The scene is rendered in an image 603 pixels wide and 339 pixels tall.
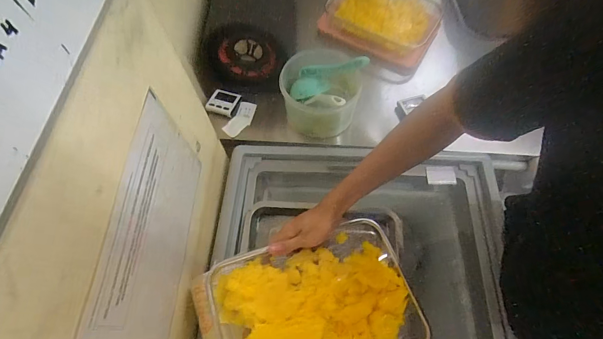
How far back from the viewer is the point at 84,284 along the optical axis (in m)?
0.307

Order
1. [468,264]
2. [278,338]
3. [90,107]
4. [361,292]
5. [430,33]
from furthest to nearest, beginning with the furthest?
1. [430,33]
2. [468,264]
3. [361,292]
4. [278,338]
5. [90,107]

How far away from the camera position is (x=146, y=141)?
413mm

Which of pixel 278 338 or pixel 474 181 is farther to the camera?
pixel 474 181

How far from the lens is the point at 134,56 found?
38.0 cm

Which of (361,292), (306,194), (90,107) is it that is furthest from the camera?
(306,194)

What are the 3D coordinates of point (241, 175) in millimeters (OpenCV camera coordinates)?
(-132, 13, 717)

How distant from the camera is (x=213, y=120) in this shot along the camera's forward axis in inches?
31.41

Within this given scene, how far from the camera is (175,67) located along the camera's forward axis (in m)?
0.482

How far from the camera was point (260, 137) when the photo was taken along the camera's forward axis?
78.2cm

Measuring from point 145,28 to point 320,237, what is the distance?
0.373 meters

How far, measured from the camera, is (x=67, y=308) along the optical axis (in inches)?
11.30

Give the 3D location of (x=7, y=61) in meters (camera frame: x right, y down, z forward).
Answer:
(-0.193, -0.071, 0.215)

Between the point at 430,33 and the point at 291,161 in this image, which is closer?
the point at 291,161

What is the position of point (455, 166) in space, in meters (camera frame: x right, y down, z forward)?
(0.333, -0.007, 0.708)

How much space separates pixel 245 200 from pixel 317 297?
293 millimetres

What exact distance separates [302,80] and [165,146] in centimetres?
40.3

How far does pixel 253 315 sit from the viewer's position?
0.464 meters

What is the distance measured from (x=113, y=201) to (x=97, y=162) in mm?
47

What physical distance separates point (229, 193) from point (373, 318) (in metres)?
0.388

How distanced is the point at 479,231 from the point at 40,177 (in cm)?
71.3

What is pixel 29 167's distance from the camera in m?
0.236

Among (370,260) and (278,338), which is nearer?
(278,338)
